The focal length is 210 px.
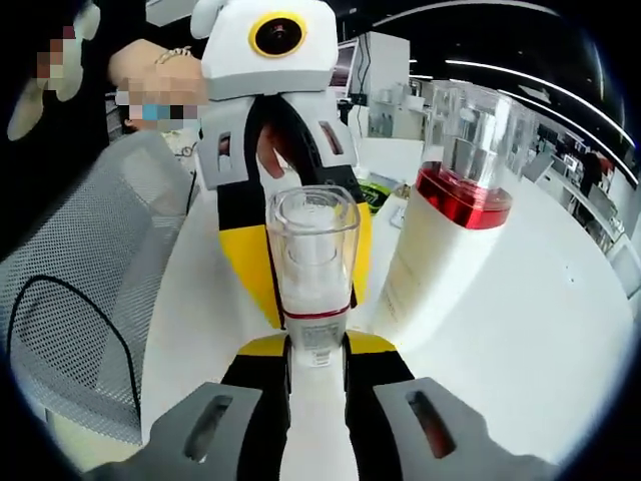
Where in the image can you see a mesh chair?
[98, 241]

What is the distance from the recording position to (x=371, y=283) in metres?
0.19

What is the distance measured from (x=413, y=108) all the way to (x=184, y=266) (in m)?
3.74

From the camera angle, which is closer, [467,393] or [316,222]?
[316,222]

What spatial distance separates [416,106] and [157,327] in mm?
3909

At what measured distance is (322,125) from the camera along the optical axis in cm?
10.8

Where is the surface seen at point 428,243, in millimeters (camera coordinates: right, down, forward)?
(44, 1, 77)

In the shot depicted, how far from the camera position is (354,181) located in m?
0.10

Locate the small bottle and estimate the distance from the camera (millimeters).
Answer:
(315, 272), 69 millimeters

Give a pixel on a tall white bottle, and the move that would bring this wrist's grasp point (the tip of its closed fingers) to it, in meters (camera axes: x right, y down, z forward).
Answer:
[457, 216], offset (0.038, -0.064, -0.065)

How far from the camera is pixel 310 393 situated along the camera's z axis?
0.384ft

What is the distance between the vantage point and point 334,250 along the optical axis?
0.07m

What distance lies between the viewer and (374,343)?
0.302 feet

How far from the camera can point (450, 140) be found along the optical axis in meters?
0.06

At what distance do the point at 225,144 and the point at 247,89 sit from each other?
36mm

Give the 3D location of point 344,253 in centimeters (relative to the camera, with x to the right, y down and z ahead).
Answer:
(0.9, 0.4, 6.9)

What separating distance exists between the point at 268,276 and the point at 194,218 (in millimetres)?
261

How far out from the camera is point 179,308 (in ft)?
0.54

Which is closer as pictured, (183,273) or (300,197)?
(300,197)

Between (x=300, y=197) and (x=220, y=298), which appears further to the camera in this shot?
(x=220, y=298)
